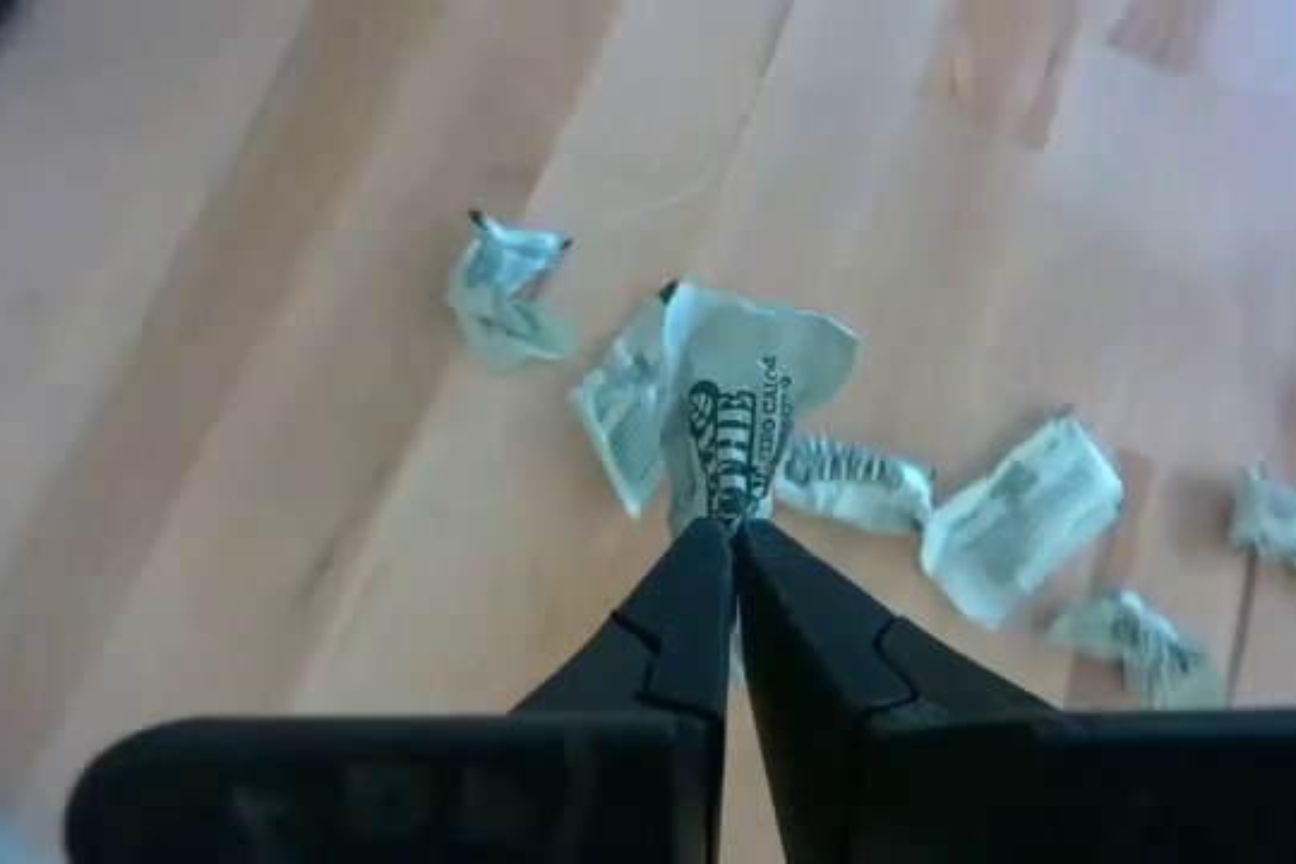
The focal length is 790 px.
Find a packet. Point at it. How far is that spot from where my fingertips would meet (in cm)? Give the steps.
Where the fingertips would meet: pixel (751, 560), depth ≈ 10.9 cm
Packet: pixel (1040, 507), depth ≈ 20.7 cm
Ahead = object depth − fingertip depth = 20.7 − 10.9 = 9.8 cm
Right of the fingertips ≈ 8.6 cm
Down from the fingertips ≈ 0.3 cm
Distance = √(ahead² + right² + down²) = √(9.8² + 8.6² + 0.3²) = 13.0 cm
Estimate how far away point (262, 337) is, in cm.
19.1
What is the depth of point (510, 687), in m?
0.182
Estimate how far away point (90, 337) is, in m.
0.185
